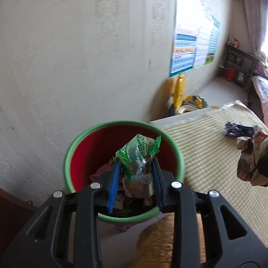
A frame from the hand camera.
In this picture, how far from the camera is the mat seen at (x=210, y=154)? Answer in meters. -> Approximately 0.282 m.
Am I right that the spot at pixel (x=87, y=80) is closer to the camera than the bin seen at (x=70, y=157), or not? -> No.
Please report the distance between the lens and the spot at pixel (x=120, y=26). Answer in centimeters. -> Approximately 30.7 cm.
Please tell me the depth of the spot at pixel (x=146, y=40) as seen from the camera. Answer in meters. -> Approximately 0.415 m.
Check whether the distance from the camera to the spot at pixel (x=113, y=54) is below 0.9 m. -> Yes.
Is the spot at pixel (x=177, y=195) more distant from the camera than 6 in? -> No.
